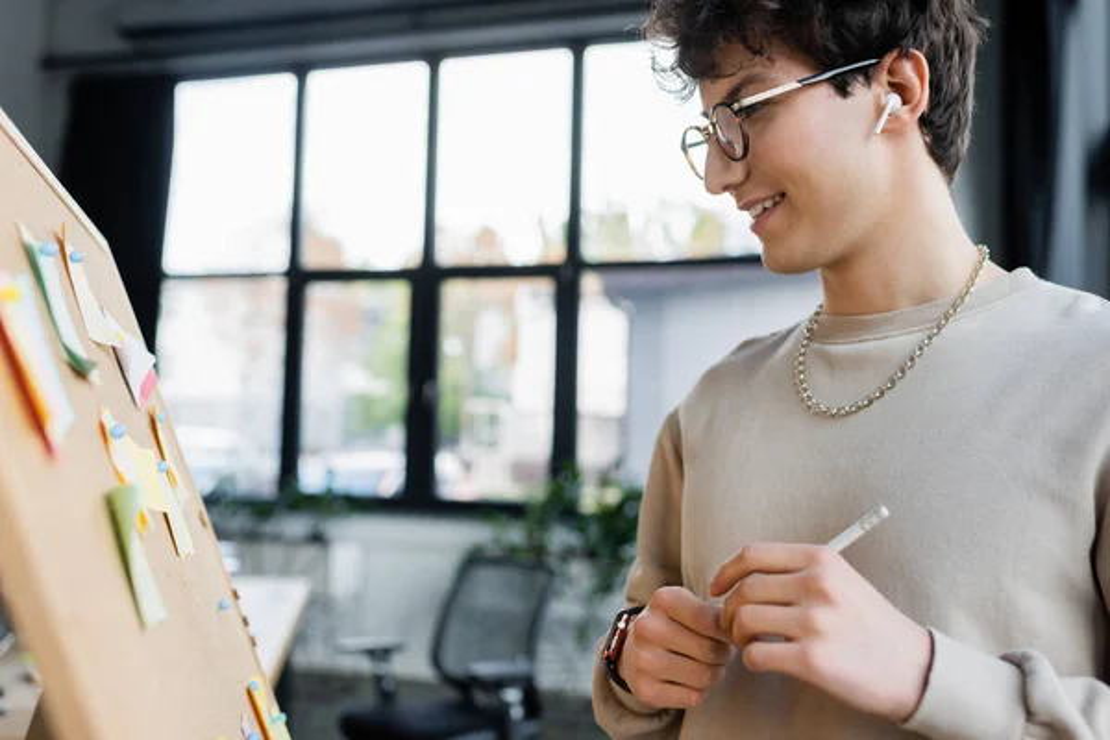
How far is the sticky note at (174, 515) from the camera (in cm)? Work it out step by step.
Endpoints: (161, 462), (185, 556)
True size ≈ 7.6 cm
Size in pixels = sqrt((185 - 161)^2 + (556 - 462)^2) = 97 px
Focal length ≈ 940 px
Distance from the camera = focal length * true size / size in pixels = 940 * 7.6 / 97 = 73.6 cm
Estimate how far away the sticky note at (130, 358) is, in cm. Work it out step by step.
Endpoints: (105, 310), (145, 408)
True size ≈ 8.4 cm
Size in pixels = sqrt((145 - 105)^2 + (408 - 310)^2) = 106 px
Distance from the camera = focal length * true size / size in pixels = 940 * 8.4 / 106 = 74.5 cm
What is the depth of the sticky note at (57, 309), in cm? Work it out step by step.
Endpoints: (29, 230), (86, 379)
True size ≈ 9.9 cm
Size in pixels = sqrt((86 - 29)^2 + (379 - 230)^2) = 160 px
Distance from the camera = focal length * true size / size in pixels = 940 * 9.9 / 160 = 58.2 cm
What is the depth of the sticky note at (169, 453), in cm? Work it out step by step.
Endpoints: (153, 404), (183, 502)
True size ≈ 8.8 cm
Size in pixels = sqrt((183 - 153)^2 + (502 - 404)^2) = 102 px
Distance from the camera = focal length * true size / size in pixels = 940 * 8.8 / 102 = 81.1 cm
